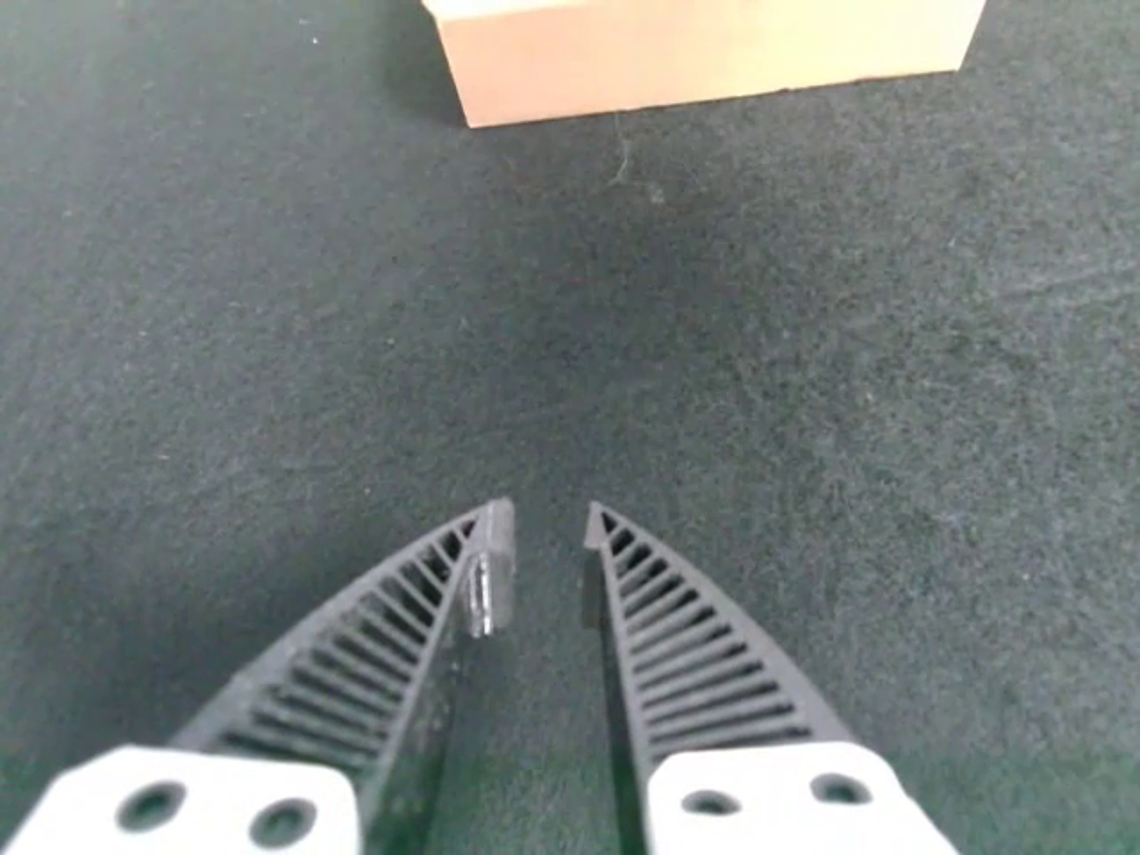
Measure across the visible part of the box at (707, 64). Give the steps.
Real size ~ 14.8 cm
Edges: (449, 64), (960, 64)
Apparent size = 960 - 449 = 511 px
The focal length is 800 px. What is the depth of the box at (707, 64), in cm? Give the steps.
Depth = focal length * real size / apparent size = 800 * 14.8 / 511 = 23.2 cm
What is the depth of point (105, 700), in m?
0.175
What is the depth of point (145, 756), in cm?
7.4
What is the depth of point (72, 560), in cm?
19.2
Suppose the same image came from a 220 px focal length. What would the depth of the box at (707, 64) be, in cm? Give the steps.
Depth = focal length * real size / apparent size = 220 * 14.8 / 511 = 6.4 cm
